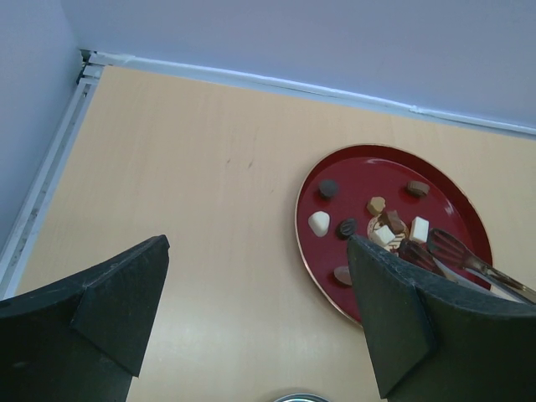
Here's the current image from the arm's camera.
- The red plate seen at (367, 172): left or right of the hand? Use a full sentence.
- Measured against the claw, the red plate seen at (367, 172) lies right.
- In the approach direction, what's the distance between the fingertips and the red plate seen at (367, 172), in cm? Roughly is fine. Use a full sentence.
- The axial distance from the jaws to the red plate seen at (367, 172) is 29cm.
